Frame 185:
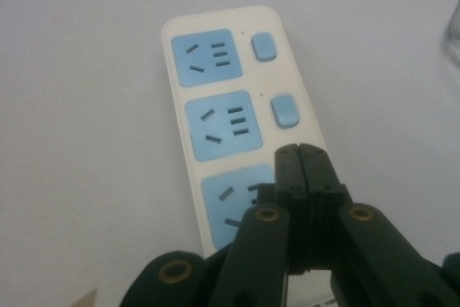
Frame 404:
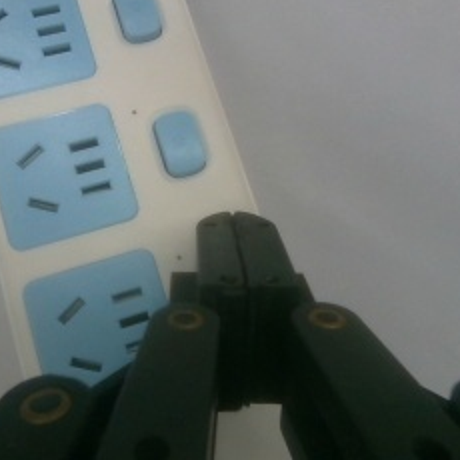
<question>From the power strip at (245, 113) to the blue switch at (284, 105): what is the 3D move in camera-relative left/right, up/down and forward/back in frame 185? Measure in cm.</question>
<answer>right by 2.0 / up by 0.4 / forward by 0.2</answer>
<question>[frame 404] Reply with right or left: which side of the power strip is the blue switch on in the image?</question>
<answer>right</answer>
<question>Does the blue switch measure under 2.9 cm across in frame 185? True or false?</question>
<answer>True.</answer>
